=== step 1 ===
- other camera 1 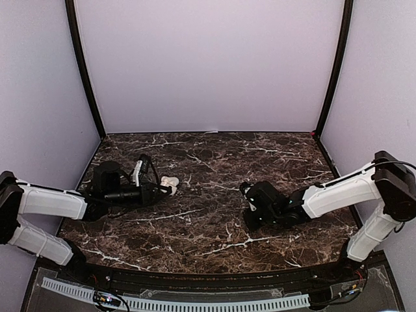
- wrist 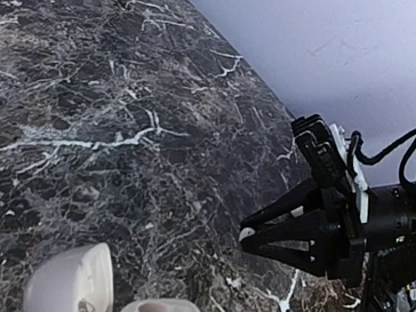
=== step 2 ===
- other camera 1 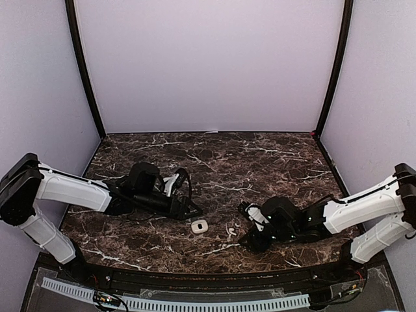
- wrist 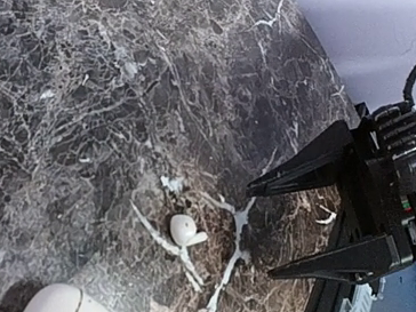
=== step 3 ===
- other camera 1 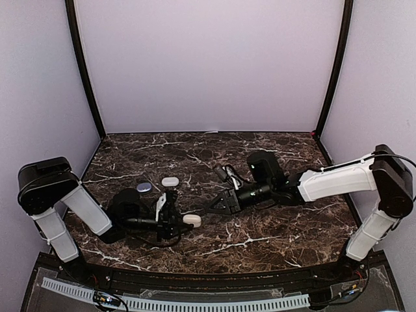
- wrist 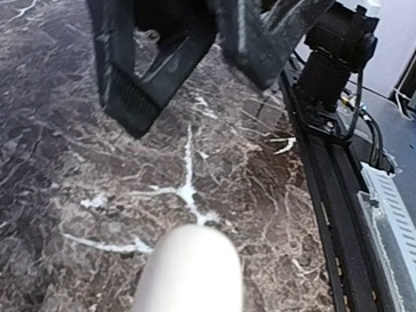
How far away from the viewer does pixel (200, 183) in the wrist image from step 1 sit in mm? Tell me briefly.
Somewhere near 389 mm.

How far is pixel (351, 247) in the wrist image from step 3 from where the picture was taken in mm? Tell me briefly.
Roughly 301 mm.

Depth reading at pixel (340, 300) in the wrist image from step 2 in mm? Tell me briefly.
Roughly 380 mm.

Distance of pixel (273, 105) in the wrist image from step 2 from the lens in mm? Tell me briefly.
About 385 mm from the camera.

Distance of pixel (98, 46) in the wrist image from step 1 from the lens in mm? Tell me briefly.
420 mm from the camera.

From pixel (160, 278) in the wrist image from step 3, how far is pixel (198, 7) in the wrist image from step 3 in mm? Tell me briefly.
Roughly 116 mm.

